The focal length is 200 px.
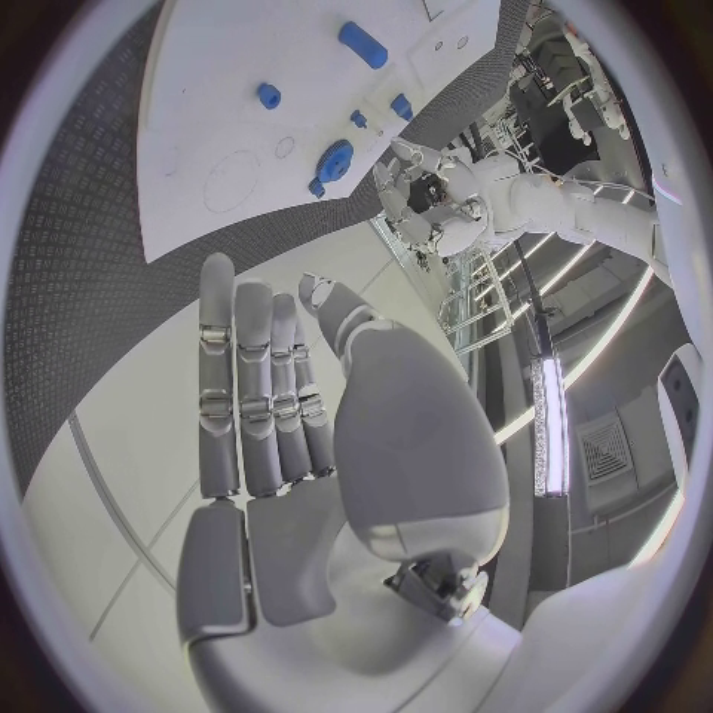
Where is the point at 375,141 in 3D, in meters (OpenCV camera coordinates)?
(0.043, -0.295, 0.265)

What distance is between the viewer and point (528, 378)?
198.9 centimetres

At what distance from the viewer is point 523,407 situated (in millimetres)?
1874

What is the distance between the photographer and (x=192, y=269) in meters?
0.204

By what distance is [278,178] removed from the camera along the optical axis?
0.664 ft

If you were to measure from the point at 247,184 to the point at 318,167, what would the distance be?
0.110 metres

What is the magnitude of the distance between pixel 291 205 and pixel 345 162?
10.0 cm

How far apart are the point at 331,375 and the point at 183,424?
2.990 ft

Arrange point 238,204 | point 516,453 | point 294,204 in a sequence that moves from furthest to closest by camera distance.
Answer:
point 516,453, point 294,204, point 238,204

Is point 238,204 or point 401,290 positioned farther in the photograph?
point 401,290

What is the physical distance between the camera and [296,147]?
0.580 feet

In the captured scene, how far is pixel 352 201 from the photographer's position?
45.4 cm

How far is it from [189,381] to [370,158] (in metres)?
1.152

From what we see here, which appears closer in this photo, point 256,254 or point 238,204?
point 238,204

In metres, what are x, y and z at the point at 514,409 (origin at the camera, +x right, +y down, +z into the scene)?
(2.072, 0.526, 1.984)

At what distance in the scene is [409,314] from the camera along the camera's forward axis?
1.449m

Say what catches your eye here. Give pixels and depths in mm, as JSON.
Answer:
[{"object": "gear", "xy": [333, 162], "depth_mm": 228}]

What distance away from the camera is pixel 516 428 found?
3.984 feet
